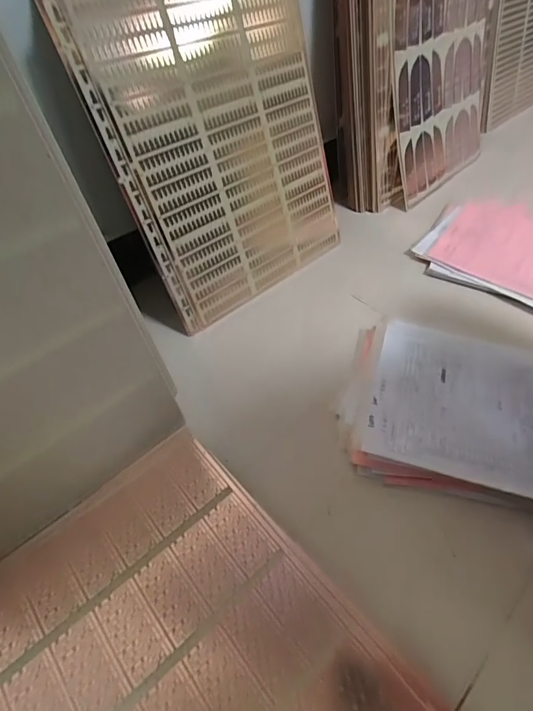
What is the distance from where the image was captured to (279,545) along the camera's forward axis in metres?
0.459

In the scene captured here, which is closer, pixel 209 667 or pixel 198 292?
pixel 209 667

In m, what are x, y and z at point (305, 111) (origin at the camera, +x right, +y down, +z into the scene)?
(0.064, -0.394, 0.667)

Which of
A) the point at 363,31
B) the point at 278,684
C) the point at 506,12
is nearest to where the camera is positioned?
the point at 278,684

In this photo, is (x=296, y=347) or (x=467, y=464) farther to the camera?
(x=296, y=347)

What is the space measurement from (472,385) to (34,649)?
1.898 feet

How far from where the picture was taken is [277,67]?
0.610 metres

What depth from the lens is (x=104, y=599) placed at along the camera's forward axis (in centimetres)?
44.7

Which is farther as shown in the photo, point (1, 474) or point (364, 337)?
point (364, 337)

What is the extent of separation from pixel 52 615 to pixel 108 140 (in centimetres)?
52.0

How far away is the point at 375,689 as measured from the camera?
1.223 feet

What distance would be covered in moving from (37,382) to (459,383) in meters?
0.510

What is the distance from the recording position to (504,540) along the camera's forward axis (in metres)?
0.478

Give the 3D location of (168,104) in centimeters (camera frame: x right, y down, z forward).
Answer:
(-11.9, -31.4, 53.1)

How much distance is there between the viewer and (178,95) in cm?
53.7

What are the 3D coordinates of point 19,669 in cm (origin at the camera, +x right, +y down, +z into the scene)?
(-22.7, 29.0, 41.8)

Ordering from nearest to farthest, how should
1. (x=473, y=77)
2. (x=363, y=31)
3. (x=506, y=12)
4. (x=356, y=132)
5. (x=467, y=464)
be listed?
(x=467, y=464) < (x=363, y=31) < (x=356, y=132) < (x=473, y=77) < (x=506, y=12)

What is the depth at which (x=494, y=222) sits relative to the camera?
84.0 centimetres

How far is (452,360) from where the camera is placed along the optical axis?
23.37 inches

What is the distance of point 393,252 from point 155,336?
47.5 cm

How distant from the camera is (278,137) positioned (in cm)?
65.5

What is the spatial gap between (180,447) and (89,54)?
0.455m

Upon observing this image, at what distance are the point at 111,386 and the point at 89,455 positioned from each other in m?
0.087
